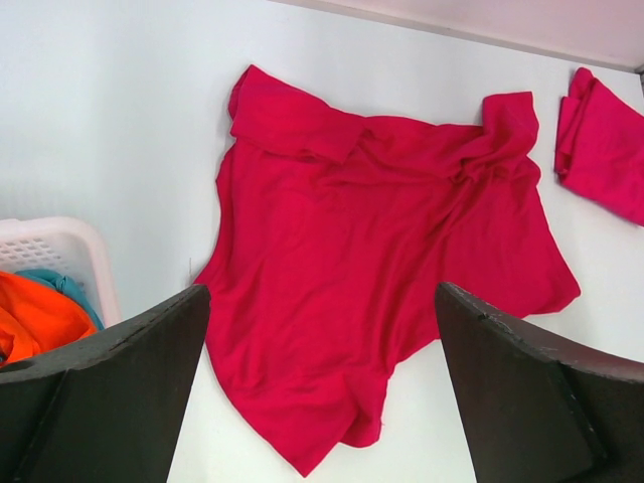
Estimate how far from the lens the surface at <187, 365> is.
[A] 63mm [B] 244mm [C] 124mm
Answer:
C
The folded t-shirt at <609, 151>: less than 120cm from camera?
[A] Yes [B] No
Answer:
A
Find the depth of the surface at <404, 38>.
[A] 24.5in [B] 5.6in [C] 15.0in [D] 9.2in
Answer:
A
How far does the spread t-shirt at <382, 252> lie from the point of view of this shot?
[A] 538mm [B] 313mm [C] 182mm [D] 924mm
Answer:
A
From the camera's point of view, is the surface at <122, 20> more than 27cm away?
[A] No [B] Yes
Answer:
B
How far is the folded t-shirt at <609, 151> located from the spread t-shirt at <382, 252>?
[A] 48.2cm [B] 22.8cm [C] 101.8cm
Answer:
A
